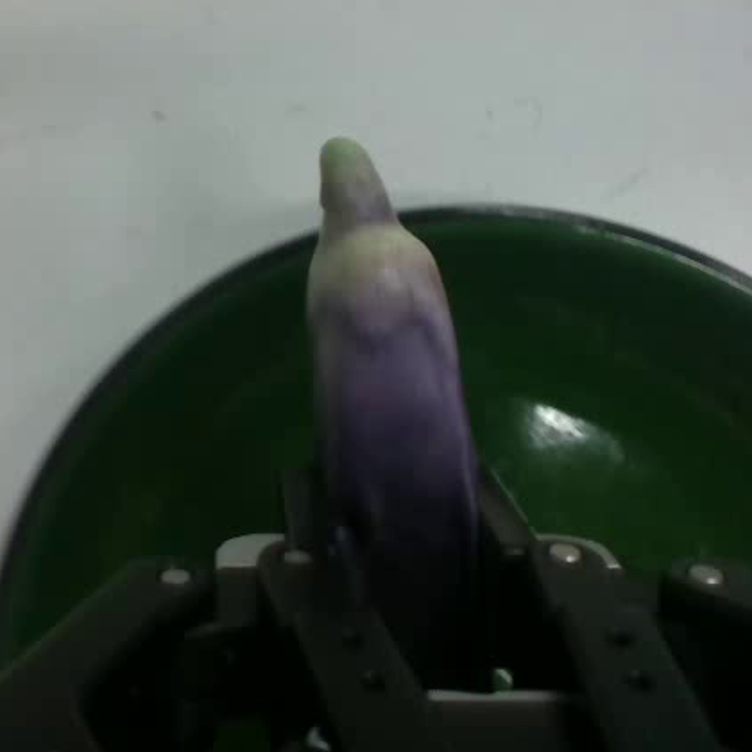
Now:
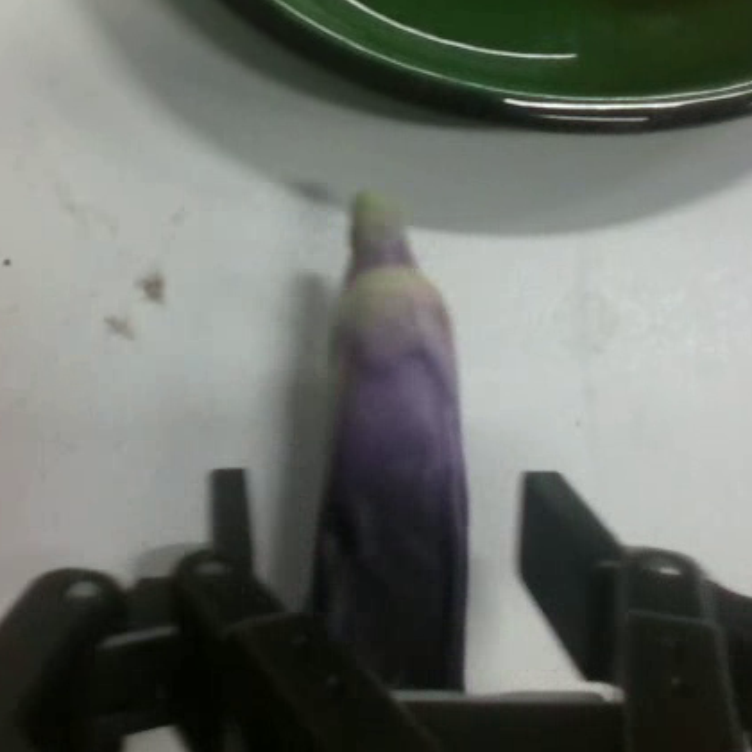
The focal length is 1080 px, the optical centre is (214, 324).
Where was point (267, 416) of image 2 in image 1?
out of view
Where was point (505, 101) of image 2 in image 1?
out of view
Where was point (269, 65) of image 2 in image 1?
out of view
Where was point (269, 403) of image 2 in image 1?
out of view
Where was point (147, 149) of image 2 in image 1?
out of view
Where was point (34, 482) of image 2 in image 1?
out of view
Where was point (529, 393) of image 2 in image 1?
out of view
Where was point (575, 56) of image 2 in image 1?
out of view
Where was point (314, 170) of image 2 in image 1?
out of view
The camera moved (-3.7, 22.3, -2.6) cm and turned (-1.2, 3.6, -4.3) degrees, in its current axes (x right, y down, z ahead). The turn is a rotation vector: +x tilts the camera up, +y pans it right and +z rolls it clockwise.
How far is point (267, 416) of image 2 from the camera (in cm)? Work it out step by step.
Same point in image 1: out of view, so can't triangulate
Depth by eye ≈ 22.3 cm
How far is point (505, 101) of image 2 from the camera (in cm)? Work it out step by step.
Same point in image 1: out of view, so can't triangulate
Depth by eye ≈ 22.0 cm
